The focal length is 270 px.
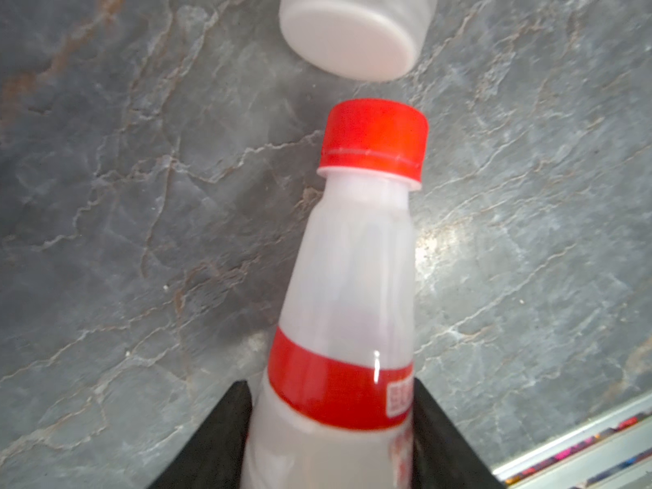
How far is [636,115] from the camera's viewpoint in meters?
0.122

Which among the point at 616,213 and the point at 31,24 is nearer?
the point at 31,24

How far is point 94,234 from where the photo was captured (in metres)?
0.106

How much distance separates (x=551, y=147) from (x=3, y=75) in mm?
211

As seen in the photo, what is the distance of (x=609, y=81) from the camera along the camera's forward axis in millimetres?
118

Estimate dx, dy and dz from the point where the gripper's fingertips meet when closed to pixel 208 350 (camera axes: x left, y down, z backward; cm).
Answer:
(5.0, -0.5, -2.8)

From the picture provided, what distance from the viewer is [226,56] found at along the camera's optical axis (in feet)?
0.322

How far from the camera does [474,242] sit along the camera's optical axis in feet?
0.415

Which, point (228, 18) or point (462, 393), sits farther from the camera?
point (462, 393)

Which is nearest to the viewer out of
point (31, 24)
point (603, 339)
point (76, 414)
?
point (31, 24)

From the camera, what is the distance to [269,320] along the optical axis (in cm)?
12.3

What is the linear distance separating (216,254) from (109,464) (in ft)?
0.365

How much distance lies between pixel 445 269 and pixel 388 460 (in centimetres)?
8.1

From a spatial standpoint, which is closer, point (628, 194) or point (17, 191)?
point (17, 191)

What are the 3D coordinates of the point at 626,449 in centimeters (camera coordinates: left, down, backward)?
(-18.6, 11.8, -17.5)

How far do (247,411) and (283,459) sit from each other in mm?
22

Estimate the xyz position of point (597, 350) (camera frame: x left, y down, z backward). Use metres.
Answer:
(-0.144, 0.052, -0.150)

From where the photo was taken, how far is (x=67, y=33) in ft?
0.298

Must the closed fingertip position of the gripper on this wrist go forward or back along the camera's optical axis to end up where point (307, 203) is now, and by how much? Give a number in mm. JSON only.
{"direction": "forward", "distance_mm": 19}

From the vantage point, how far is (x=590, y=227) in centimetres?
13.2

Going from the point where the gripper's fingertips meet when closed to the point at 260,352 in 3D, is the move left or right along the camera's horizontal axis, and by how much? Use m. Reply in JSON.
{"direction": "left", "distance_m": 0.028}

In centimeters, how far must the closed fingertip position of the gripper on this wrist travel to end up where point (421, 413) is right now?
3.4

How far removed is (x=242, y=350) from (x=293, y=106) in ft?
0.328

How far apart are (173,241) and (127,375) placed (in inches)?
2.47

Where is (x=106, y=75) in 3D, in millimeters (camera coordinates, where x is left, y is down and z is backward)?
(78, -56, -95)

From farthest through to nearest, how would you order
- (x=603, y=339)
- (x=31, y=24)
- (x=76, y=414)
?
(x=603, y=339) > (x=76, y=414) > (x=31, y=24)

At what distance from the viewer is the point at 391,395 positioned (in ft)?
0.228
